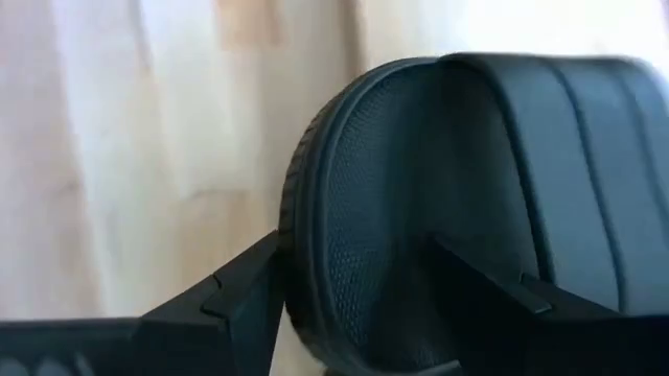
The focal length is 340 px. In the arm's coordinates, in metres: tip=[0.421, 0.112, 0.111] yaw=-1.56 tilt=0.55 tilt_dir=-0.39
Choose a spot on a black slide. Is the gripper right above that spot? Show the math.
Black slide: at (496, 150)
Spot straight below the gripper: (365, 243)
Error right in the picture ≈ 0.036 m
Error up in the picture ≈ 0.029 m
Picture right, in the arm's axes = (cos(yaw), sin(yaw)) = (cos(-1.56), sin(-1.56)) = (0.011, -1.000)
Picture up, in the arm's axes = (-sin(yaw), cos(yaw)) = (1.000, 0.011)
Move = error right · picture right + error up · picture up = 0.036 · (0.011, -1.000) + 0.029 · (1.000, 0.011) = (0.029, -0.036) m
Goal = tip + move = (0.421, 0.112) + (0.029, -0.036) = (0.450, 0.076) m
Distance to move = √(0.029² + (-0.036)²) = 0.046 m
Lined up (within 0.02 m)? 0.046 ≥ 0.02, so no
